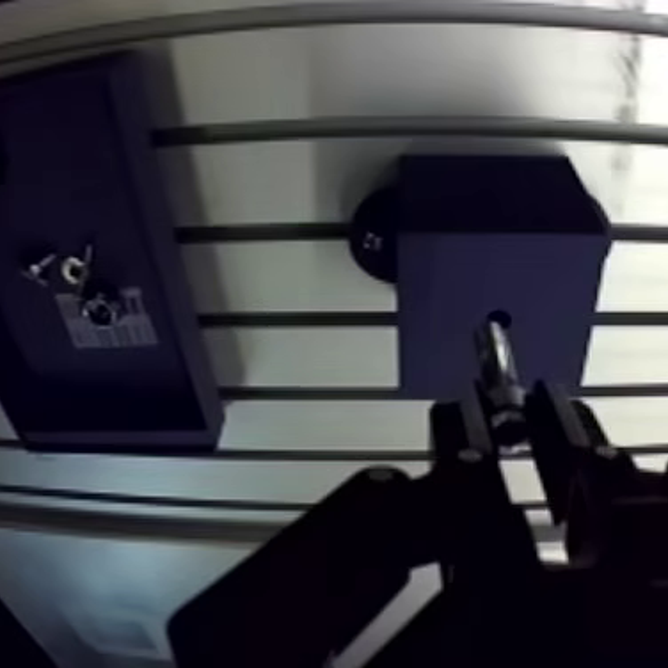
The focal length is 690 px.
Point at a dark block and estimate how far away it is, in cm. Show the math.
Location: (505, 237)
Edge pixels: (398, 277), (599, 277)
Size in pixels = 599 - 398 = 201 px
Real size: about 7.2 cm
Distance from the camera = focal length * real size / size in pixels = 690 * 7.2 / 201 = 24.7 cm
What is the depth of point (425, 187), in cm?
25.7
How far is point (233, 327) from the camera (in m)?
0.345
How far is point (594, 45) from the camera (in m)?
0.250
